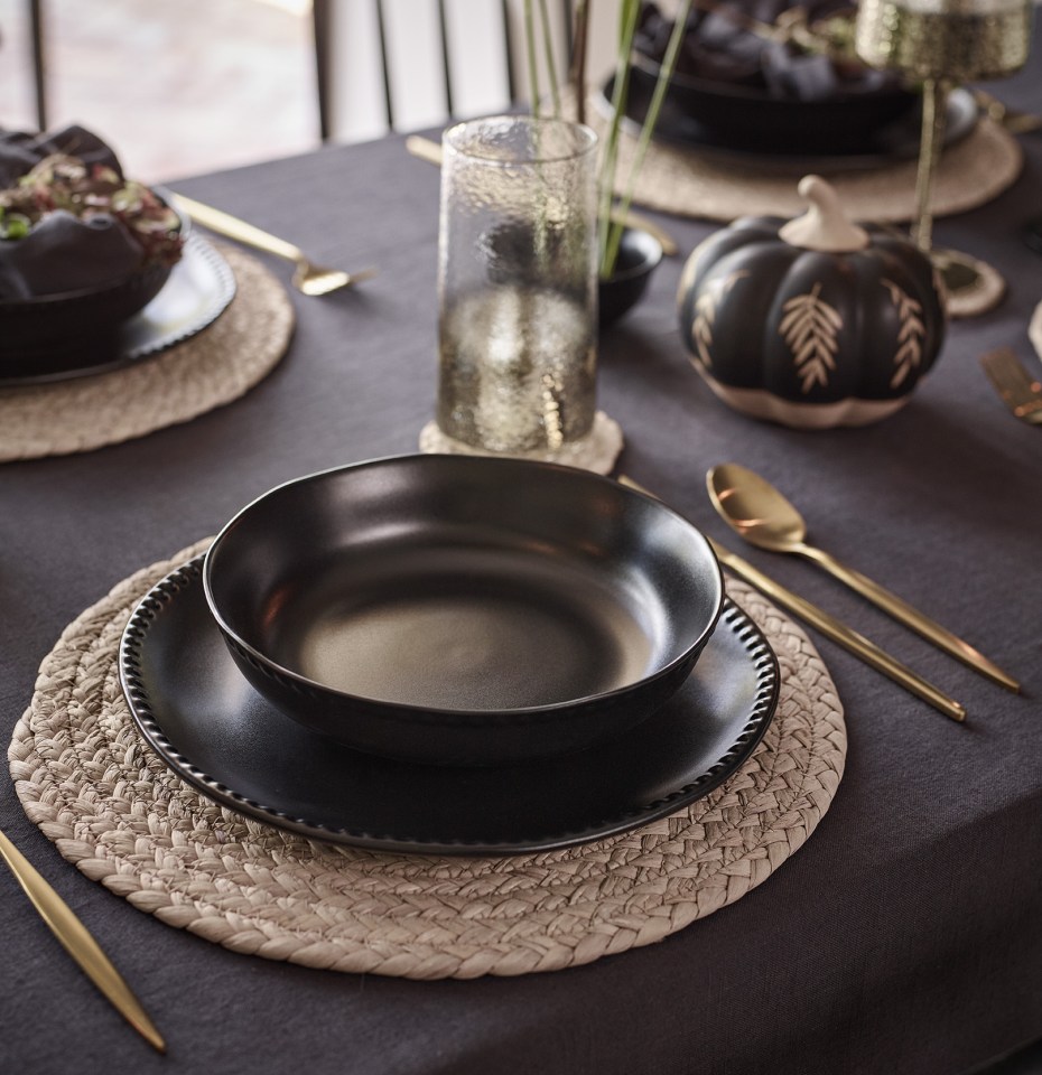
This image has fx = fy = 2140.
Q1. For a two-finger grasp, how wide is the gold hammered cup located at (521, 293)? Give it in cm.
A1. 8.1

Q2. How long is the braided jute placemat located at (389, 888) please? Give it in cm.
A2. 30.4

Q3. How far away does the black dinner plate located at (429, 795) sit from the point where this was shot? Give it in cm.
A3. 85.6

